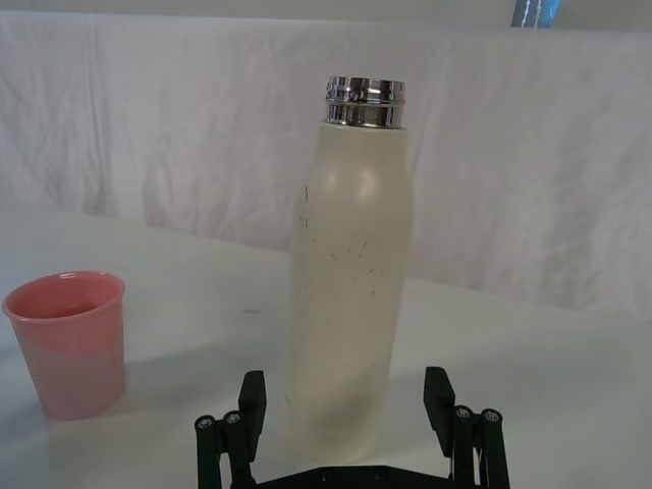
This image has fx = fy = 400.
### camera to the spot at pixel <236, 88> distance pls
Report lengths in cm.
59.0

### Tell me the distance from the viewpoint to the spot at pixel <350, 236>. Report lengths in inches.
7.7

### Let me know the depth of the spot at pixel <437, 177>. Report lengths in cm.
53.9

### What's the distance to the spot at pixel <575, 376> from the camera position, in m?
0.362

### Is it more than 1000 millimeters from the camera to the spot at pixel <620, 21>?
no

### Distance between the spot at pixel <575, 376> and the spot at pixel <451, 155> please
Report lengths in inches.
11.6

